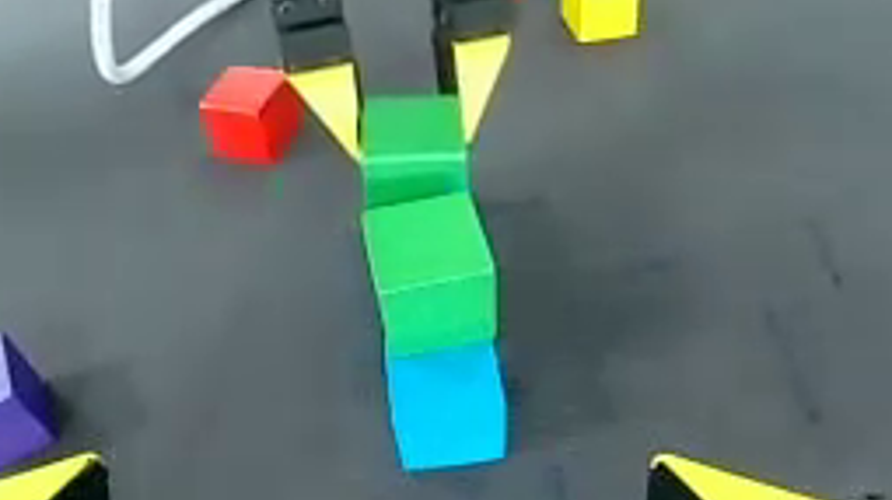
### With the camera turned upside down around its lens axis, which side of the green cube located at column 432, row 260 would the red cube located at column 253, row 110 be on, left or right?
right

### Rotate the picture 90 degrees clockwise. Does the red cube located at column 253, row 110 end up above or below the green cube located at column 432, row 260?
above

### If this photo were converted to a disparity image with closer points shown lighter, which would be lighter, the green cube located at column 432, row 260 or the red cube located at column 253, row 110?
the green cube

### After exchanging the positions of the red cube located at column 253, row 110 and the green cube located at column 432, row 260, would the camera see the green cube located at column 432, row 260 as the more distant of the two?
yes

